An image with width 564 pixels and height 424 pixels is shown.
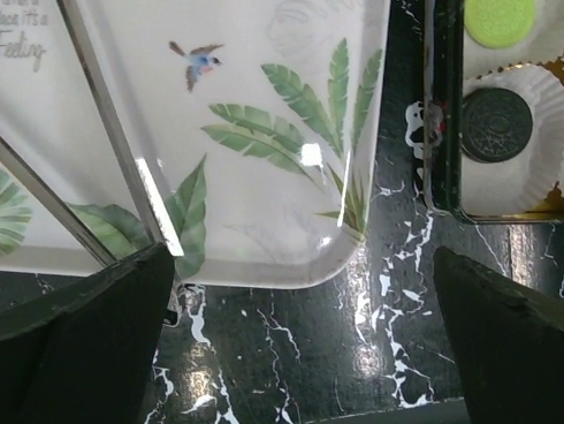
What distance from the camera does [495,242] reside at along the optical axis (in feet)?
0.947

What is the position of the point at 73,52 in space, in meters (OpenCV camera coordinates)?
(-0.122, -0.093, 0.266)

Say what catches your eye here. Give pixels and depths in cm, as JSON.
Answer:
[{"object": "leaf-print tray", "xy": [252, 206], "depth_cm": 28.0}, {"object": "green cookie", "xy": [500, 9], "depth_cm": 25.9}, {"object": "gold tin", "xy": [439, 149], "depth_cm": 25.3}, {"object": "tabletop", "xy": [287, 368], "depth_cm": 29.8}]

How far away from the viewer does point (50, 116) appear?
0.270 meters

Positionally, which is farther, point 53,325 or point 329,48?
point 329,48

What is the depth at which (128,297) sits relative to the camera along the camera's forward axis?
113 mm

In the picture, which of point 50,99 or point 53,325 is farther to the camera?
point 50,99

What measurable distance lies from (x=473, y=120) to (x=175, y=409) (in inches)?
10.38

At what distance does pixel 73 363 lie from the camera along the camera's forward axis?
8.8 centimetres

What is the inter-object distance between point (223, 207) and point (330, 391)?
14.1cm

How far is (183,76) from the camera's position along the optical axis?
0.882 feet

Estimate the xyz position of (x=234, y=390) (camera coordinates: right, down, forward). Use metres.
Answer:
(-0.031, 0.117, 0.299)

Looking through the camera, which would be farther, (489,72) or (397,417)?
(397,417)

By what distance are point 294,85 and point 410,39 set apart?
0.261 ft

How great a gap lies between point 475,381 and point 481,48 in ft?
0.732

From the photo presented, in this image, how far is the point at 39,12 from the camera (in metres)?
0.262

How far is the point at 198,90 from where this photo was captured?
0.270 meters

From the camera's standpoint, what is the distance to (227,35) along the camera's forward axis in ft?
0.874
